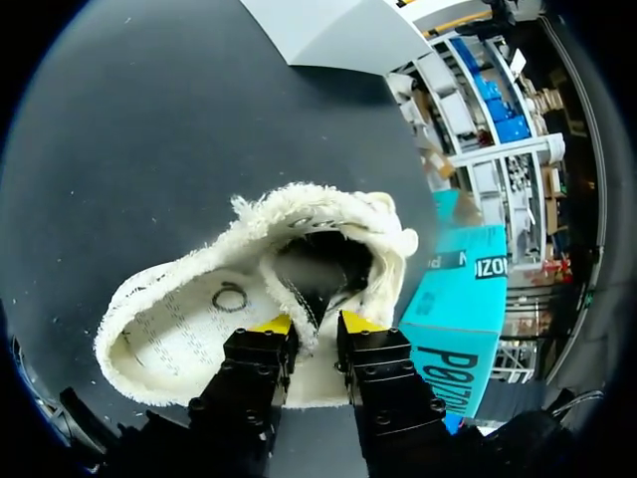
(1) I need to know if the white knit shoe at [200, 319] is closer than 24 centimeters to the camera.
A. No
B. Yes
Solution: B
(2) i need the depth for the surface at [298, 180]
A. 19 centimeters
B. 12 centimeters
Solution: A
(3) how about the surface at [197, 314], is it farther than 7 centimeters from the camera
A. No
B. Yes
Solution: B
